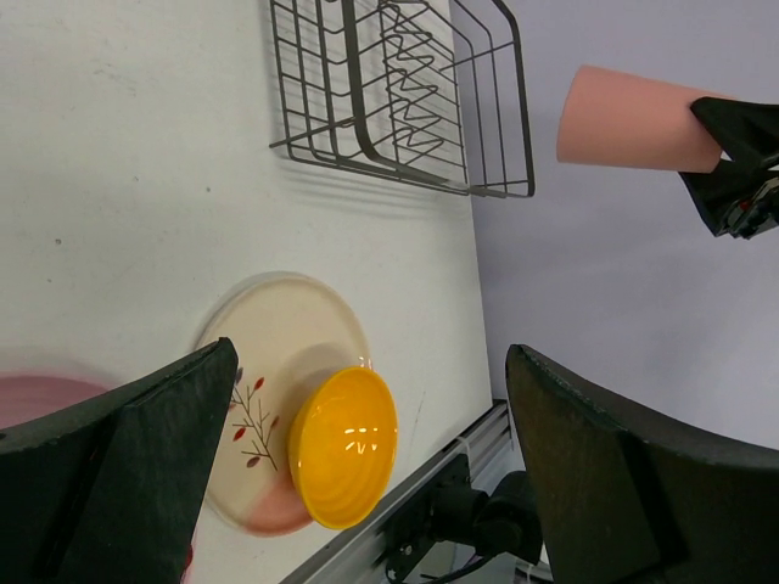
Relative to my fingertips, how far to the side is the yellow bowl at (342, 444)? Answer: Probably 3.4 cm to the left.
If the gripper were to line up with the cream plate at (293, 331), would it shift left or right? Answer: Should be left.
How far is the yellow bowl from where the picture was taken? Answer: Somewhere near 41.4 cm.
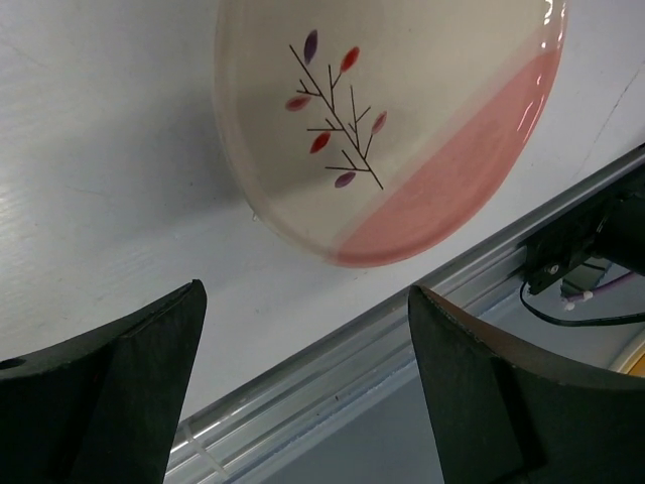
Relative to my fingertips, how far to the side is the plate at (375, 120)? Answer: Probably 3.4 cm to the right.
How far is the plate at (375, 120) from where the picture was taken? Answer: Somewhere near 21.2 cm.
